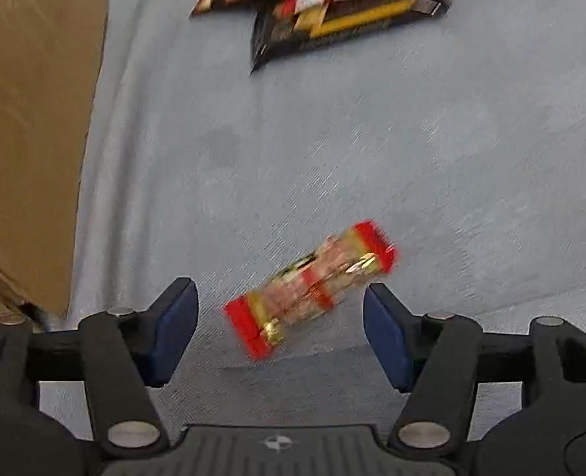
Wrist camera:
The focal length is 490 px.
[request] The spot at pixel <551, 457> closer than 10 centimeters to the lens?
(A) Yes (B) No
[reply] A
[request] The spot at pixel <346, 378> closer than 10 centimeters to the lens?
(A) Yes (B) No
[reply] B
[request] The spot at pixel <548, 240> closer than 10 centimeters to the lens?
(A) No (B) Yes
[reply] A
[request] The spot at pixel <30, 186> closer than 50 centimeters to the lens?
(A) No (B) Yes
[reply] B
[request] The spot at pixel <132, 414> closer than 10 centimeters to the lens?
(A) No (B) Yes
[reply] B
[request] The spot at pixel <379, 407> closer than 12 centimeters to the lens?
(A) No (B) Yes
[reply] A
